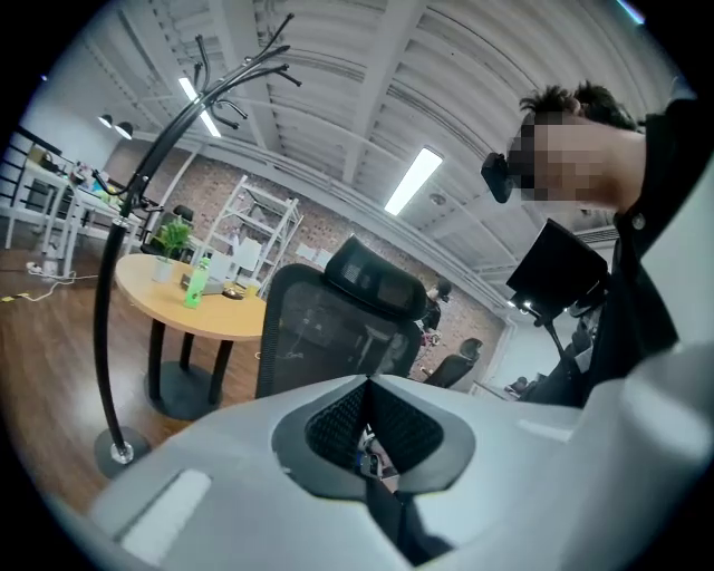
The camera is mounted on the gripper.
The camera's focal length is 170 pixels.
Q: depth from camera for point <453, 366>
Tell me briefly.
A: It's 3.8 feet away.
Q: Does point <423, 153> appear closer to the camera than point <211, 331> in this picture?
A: No
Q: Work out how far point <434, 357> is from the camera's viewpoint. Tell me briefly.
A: Estimated at 10.8 feet.
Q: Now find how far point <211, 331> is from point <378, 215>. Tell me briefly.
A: Approximately 9.0 feet.
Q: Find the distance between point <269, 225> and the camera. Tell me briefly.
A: Approximately 8.4 feet.
